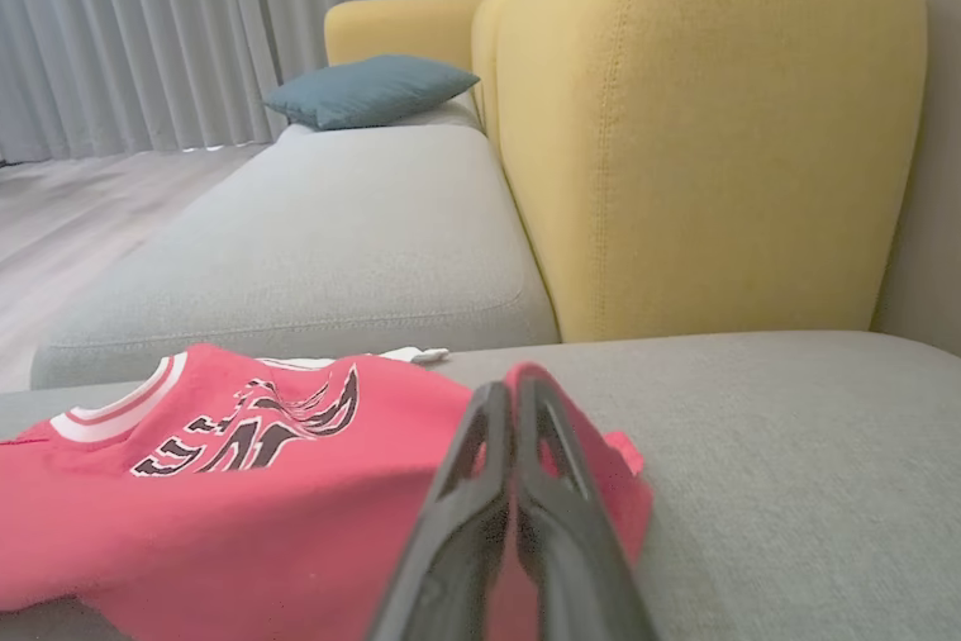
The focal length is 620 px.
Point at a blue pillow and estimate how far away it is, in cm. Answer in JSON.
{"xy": [351, 95], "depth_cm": 159.8}
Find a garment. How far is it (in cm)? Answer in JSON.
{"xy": [205, 504], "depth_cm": 23.6}
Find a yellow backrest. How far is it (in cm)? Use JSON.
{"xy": [700, 86], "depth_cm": 49.7}
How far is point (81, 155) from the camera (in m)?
3.50
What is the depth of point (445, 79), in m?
1.68
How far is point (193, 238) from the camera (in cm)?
80.0
